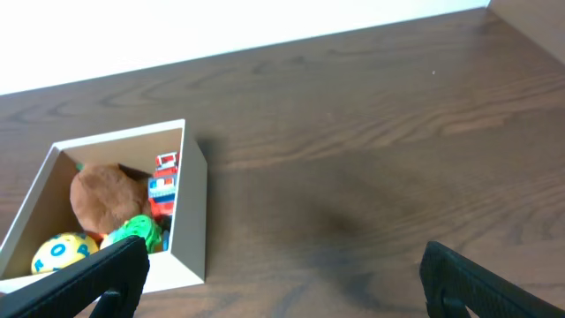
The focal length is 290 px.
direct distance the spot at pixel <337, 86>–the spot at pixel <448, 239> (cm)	32.2
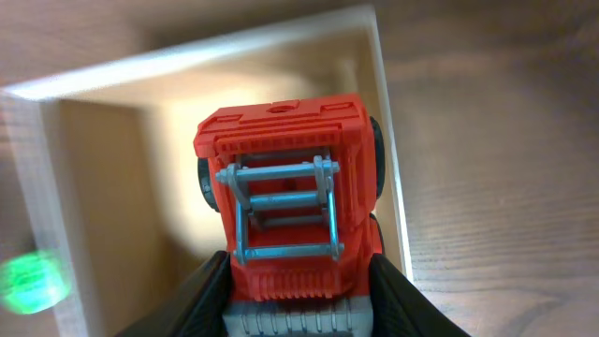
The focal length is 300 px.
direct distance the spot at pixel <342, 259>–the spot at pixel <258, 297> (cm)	2.4
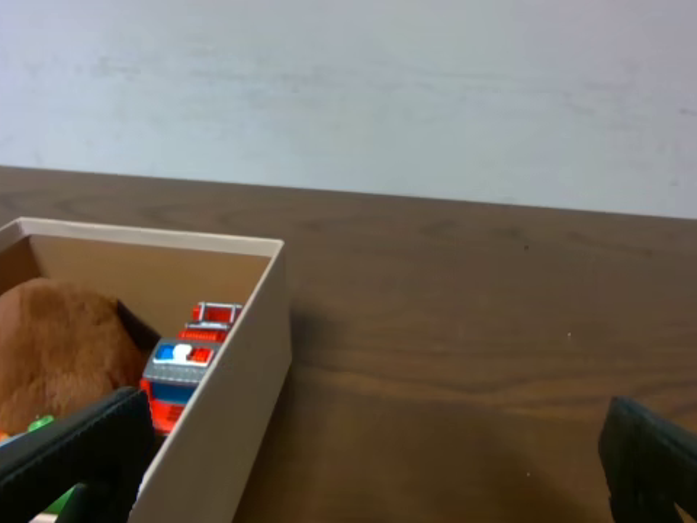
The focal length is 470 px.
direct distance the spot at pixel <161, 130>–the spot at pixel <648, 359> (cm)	60.9
